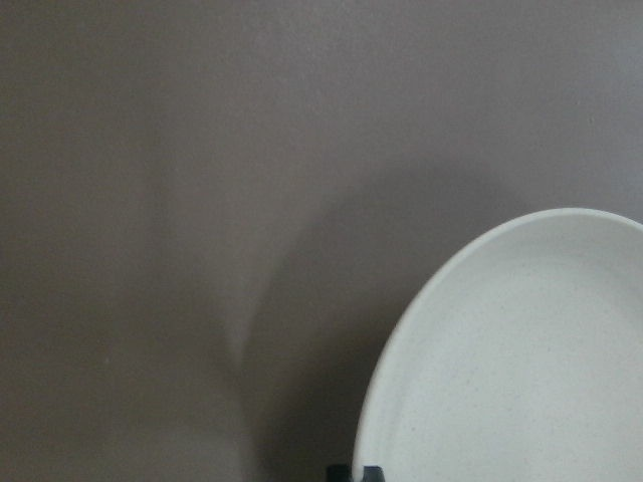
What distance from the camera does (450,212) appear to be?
25.0 cm

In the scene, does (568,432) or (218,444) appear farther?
(568,432)

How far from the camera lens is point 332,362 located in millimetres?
218

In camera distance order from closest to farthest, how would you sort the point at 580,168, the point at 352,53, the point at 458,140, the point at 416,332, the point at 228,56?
the point at 416,332 → the point at 228,56 → the point at 352,53 → the point at 458,140 → the point at 580,168

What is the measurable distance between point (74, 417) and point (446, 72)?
0.784 ft

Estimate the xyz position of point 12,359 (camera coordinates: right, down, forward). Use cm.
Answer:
(-11.3, 4.2, 17.0)

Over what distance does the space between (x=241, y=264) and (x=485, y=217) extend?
139 mm

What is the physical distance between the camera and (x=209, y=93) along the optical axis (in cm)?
20.3

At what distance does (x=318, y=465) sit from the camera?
0.212 metres

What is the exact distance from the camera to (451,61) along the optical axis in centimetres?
25.6

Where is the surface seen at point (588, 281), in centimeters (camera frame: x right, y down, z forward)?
(12.6, 1.8, 22.1)

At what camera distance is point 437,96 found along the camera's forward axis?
25.0 cm

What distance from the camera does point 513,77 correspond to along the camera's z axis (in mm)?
274

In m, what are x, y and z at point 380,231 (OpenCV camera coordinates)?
(0.029, -0.006, 0.232)

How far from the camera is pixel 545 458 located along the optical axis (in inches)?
8.39

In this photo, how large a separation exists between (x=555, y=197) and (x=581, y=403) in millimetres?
121

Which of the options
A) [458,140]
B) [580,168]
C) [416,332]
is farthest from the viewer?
[580,168]

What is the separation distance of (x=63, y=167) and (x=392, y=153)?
0.484ft

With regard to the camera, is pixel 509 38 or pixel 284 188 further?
pixel 509 38

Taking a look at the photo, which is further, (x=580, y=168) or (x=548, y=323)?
(x=580, y=168)

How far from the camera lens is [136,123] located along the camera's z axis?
0.625ft

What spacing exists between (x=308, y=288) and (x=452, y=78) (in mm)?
141

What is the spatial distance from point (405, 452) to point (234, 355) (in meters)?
0.080
